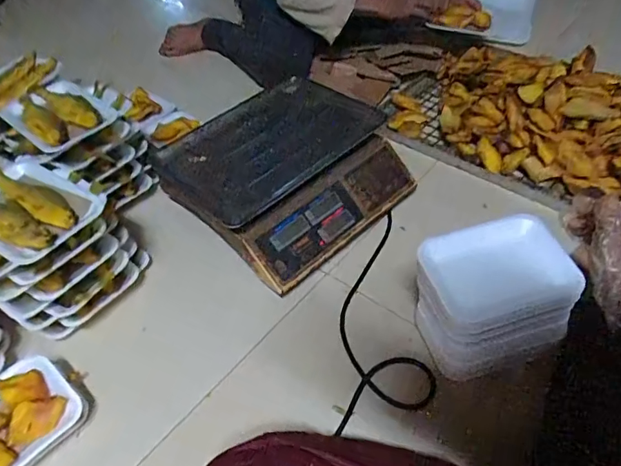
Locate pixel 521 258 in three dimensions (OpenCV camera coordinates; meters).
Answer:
(0.242, 0.029, 0.543)

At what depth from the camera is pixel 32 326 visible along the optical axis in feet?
2.227

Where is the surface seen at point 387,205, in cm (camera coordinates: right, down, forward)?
(13.0, -4.6, 80.0)

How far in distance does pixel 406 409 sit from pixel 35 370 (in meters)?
0.472

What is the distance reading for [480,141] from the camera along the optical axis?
86.5 cm

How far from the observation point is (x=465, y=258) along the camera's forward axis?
21.78 inches

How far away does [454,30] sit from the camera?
1.034 meters

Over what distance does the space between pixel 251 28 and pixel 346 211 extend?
30.96 inches

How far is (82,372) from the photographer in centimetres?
66.6

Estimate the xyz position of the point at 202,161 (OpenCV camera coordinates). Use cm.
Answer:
(-18.0, -11.9, 80.6)

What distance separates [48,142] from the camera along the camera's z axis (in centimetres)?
73.9

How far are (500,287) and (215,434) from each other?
38.8 centimetres

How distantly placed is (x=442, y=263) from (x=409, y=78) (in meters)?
0.650

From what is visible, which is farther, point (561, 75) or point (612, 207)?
point (561, 75)

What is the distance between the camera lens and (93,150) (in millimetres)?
796

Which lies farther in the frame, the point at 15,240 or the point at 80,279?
the point at 80,279

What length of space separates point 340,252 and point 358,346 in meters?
0.154

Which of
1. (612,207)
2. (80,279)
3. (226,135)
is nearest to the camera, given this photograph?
(612,207)

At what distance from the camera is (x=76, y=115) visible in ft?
2.627

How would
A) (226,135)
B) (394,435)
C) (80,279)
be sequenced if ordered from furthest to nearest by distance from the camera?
(226,135), (80,279), (394,435)

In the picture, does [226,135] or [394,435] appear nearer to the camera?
[394,435]

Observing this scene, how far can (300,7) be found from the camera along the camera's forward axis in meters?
1.024

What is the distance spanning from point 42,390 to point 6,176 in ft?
0.984
